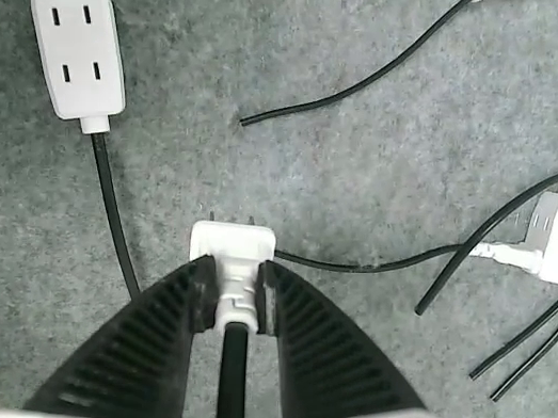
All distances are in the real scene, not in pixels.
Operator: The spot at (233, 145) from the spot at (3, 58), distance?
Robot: around 10.7 centimeters
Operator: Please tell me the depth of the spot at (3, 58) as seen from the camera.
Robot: around 20.5 centimeters
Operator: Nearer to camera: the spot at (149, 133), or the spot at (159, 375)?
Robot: the spot at (159, 375)
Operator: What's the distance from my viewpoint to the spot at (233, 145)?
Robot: around 23.9 centimeters
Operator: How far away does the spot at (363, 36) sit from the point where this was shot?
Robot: around 23.3 centimeters
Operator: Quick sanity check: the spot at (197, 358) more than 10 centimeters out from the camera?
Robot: yes
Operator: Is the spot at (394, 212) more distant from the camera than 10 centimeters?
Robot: yes
